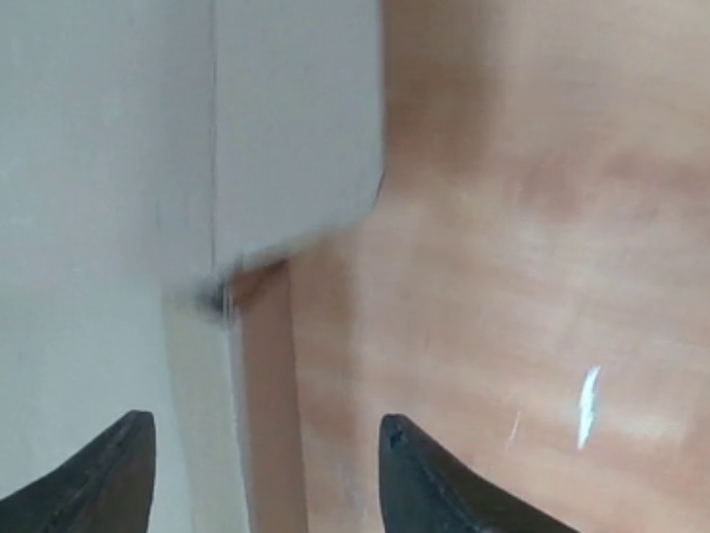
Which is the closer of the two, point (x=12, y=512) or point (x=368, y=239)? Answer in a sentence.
That would be point (x=12, y=512).

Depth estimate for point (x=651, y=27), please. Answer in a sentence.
It's about 23.6 cm away.

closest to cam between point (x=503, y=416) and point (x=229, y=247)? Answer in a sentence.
Point (x=229, y=247) is nearer.

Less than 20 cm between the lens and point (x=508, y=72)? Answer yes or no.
no

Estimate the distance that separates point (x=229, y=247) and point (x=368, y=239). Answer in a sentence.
They're about 6.7 cm apart.

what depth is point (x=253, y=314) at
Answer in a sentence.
I'd say 22.4 cm.

